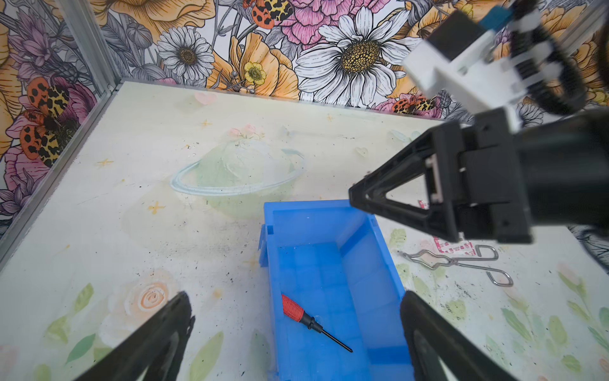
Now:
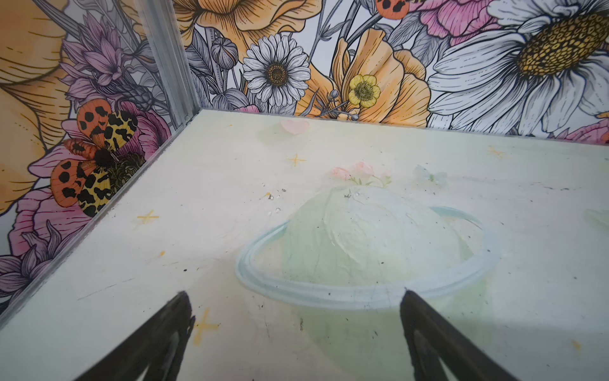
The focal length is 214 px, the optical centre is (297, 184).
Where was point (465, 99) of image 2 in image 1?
[318, 83]
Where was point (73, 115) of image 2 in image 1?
[24, 92]
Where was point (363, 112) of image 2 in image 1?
[257, 88]
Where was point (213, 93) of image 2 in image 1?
[132, 66]
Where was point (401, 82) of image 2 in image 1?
[278, 69]
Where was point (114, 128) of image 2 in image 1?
[53, 99]
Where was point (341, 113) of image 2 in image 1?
[242, 87]
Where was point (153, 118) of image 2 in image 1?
[80, 89]
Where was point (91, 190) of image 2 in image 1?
[46, 147]
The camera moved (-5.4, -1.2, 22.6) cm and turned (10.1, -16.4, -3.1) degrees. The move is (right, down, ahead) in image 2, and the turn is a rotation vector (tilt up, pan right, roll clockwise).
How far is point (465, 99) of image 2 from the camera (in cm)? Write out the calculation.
Match in image 1: (318, 83)
Lens distortion: small, but non-square pixels can throw off triangulation
Estimated depth: about 38.6 cm
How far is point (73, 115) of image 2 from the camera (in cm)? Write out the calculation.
Match in image 1: (24, 92)
Lens distortion: small, but non-square pixels can throw off triangulation
Estimated depth: about 25.3 cm
